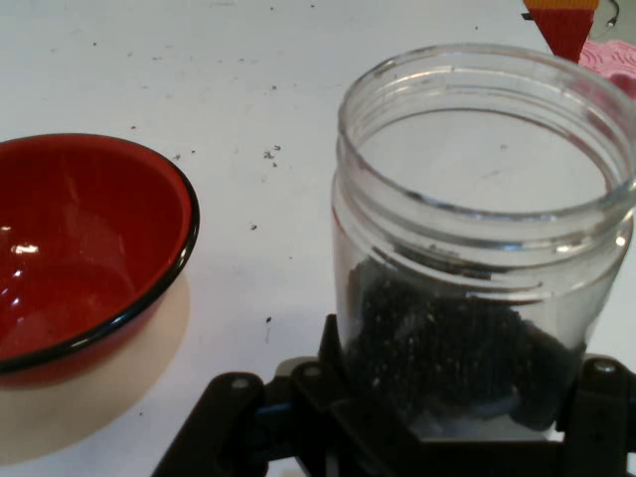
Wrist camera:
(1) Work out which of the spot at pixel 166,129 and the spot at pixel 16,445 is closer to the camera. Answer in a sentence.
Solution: Between the spot at pixel 166,129 and the spot at pixel 16,445, the one more in the foreground is the spot at pixel 16,445.
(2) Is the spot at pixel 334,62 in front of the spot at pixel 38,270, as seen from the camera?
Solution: no
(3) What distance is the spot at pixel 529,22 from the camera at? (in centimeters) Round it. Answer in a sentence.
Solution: In this image, the depth of the spot at pixel 529,22 is roughly 57 centimeters.
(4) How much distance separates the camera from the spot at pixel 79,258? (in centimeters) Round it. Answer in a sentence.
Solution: In this image, the depth of the spot at pixel 79,258 is roughly 34 centimeters.
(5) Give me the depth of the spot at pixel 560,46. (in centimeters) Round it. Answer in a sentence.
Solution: Judging by eye, the spot at pixel 560,46 is 87 centimeters from the camera.
